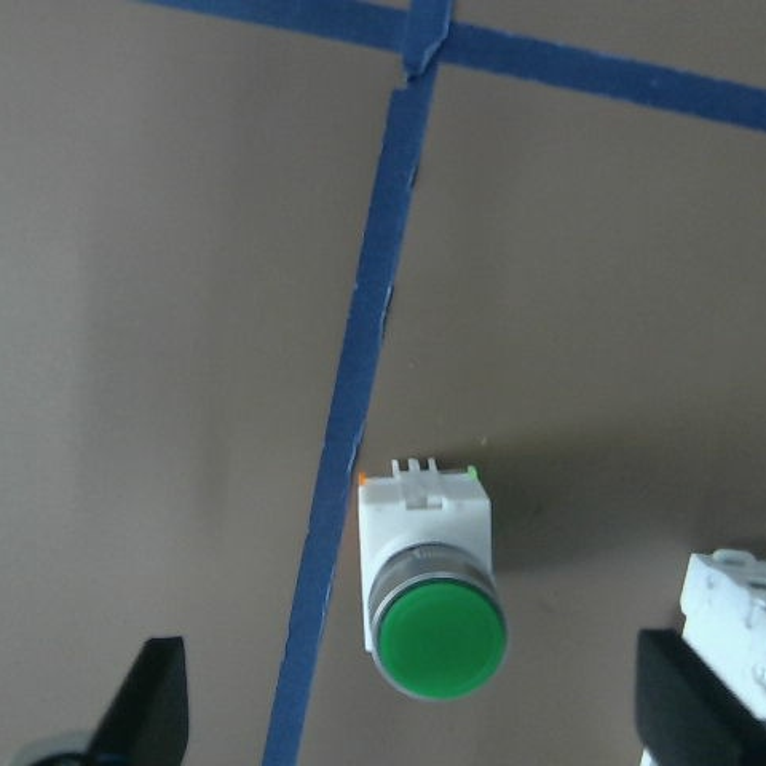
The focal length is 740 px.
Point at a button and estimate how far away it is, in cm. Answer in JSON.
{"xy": [430, 576], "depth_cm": 14.2}
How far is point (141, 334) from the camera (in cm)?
19.3
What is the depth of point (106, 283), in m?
0.190
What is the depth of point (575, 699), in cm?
21.3
